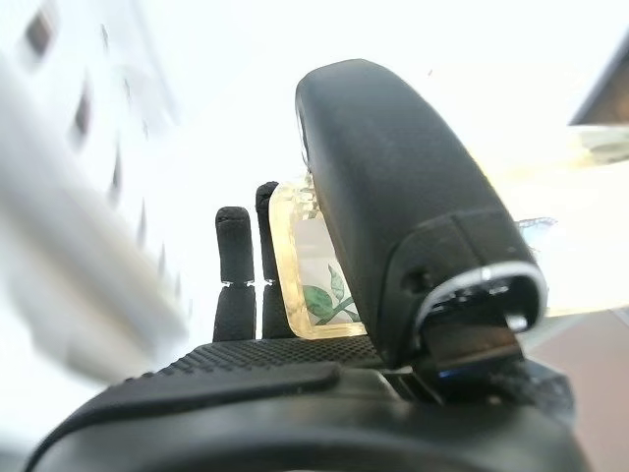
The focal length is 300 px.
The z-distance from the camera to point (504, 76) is 0.257 m.
